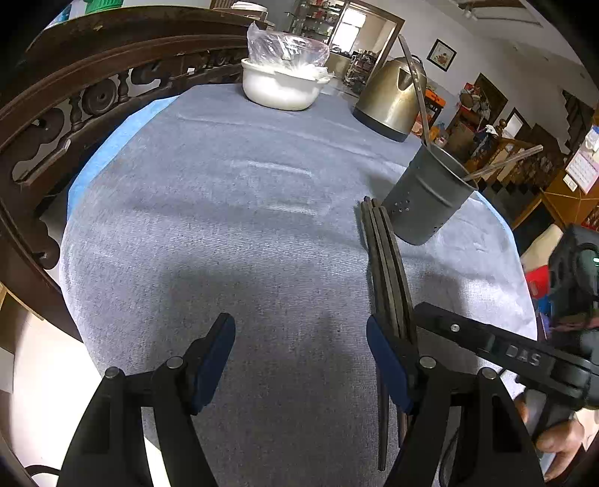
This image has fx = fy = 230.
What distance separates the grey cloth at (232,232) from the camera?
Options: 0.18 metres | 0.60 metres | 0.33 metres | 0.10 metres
0.18 metres
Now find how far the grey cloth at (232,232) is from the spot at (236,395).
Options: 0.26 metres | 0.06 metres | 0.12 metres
0.12 metres
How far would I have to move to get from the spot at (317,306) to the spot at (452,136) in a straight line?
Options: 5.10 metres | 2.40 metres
5.10 metres
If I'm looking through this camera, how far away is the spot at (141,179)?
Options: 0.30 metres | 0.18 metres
0.18 metres
